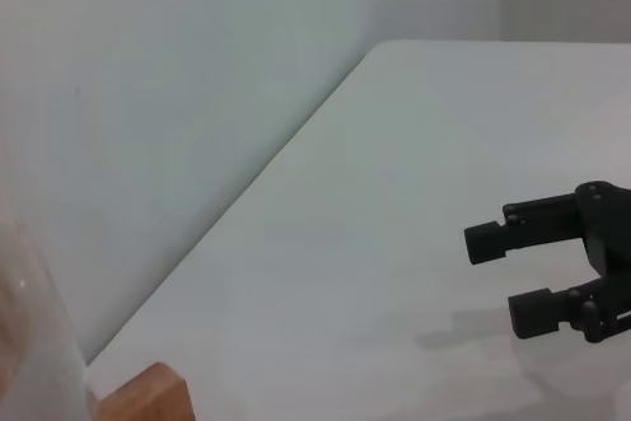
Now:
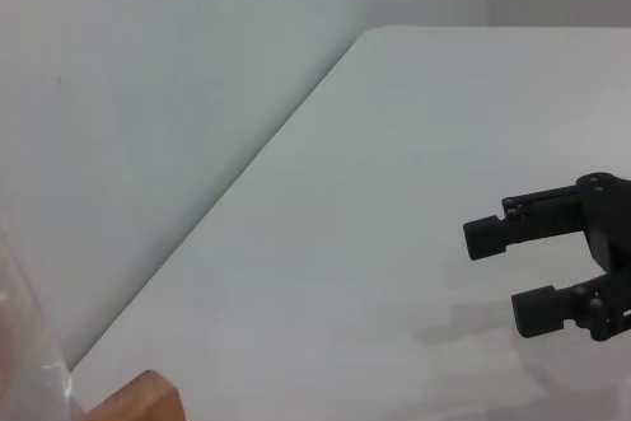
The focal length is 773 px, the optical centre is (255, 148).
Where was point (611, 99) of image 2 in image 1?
[616, 114]
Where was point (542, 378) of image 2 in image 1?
[541, 383]
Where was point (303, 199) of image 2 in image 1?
[311, 207]
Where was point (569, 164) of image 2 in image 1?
[573, 177]
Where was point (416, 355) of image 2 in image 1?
[419, 360]
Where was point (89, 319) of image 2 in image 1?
[102, 321]
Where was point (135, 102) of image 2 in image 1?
[149, 111]
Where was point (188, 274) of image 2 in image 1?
[199, 278]
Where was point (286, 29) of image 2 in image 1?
[298, 42]
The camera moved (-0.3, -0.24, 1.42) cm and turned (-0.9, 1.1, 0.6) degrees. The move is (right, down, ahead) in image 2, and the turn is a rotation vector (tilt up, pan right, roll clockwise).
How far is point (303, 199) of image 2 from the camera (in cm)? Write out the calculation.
In image 1: (311, 207)
Lens distortion: small
With the camera's turn undone = (311, 207) rotated by (0.9, -1.1, -0.6) degrees = (297, 194)
Shift in x = 297 − 303 = -6 px, too small to triangulate
Depth ≈ 55.1 cm
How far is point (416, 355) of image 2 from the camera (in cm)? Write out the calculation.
In image 1: (419, 360)
Lens distortion: small
With the camera's turn undone = (419, 360) rotated by (0.9, -1.1, -0.6) degrees = (405, 345)
Shift in x = 405 − 416 = -11 px
Pixels from centre = 405 − 255 = 150 px
Depth = (focal length × move right − pixels from centre × move ahead) / shift = (773 × (-0.3) − 150 × 1.42) / (-11) = (-231.9 − 213) / (-11) = -444.9 / (-11) = 40.4 cm
